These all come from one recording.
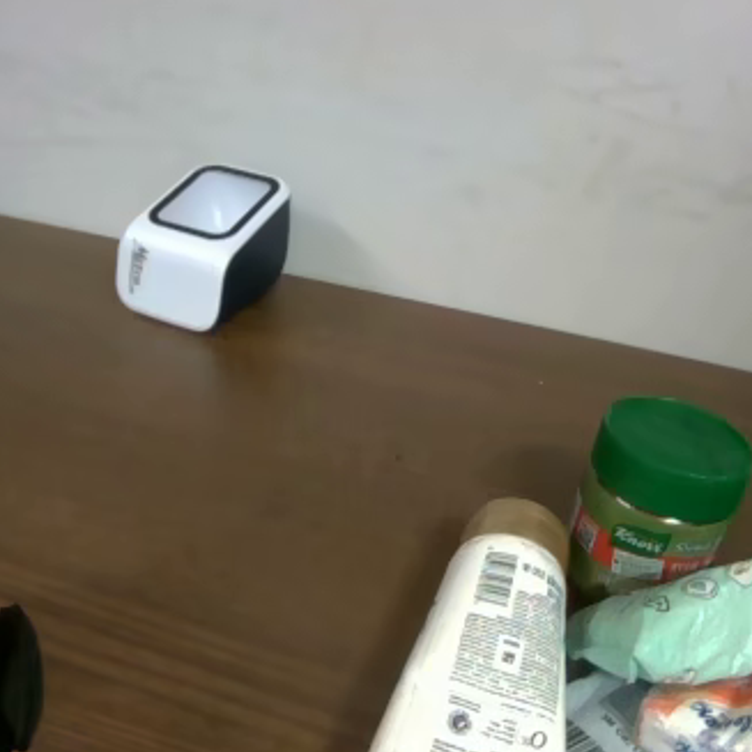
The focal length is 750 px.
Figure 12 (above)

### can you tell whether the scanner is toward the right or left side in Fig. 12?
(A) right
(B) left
(B) left

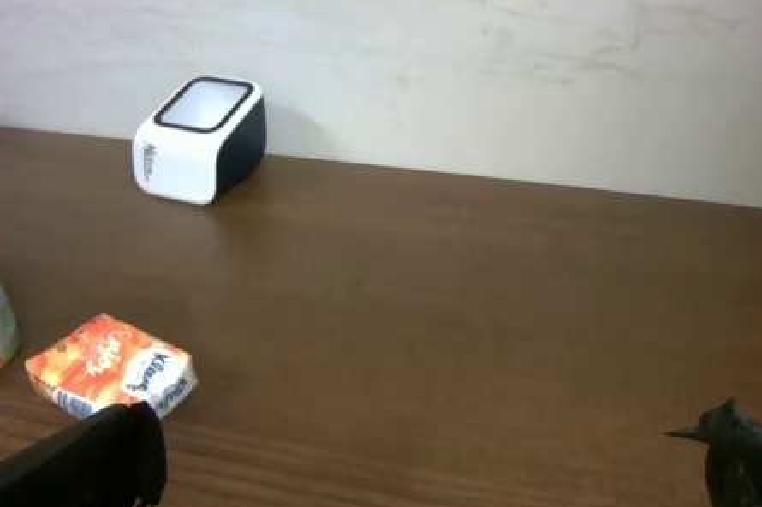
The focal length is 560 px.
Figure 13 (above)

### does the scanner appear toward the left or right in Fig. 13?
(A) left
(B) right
(A) left

